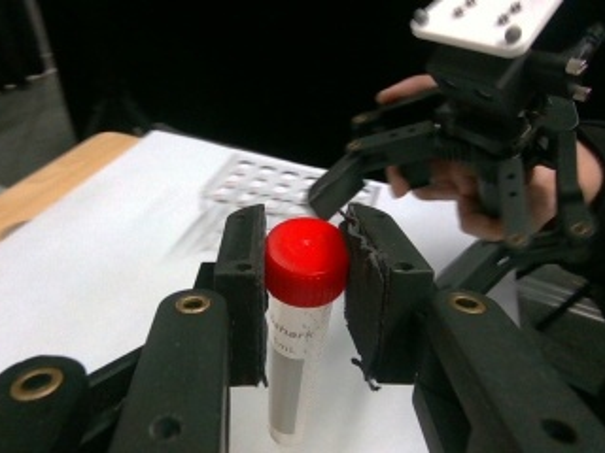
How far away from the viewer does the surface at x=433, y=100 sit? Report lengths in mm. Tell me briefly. The z-distance from the camera to the surface at x=433, y=100 is 247 mm.
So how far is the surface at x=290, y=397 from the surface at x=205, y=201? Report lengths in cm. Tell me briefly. Measured in 3D, the distance from the surface at x=290, y=397 to the surface at x=205, y=201 is 25.7 cm.
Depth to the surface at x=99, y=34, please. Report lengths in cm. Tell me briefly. The estimated depth of the surface at x=99, y=34 from the camera is 123.5 cm.
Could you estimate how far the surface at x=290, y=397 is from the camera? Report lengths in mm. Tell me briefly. The range from the camera to the surface at x=290, y=397 is 151 mm.
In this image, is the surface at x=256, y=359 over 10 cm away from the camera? no
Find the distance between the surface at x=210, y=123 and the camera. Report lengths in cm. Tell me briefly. In camera coordinates, the surface at x=210, y=123 has a depth of 124.6 cm.
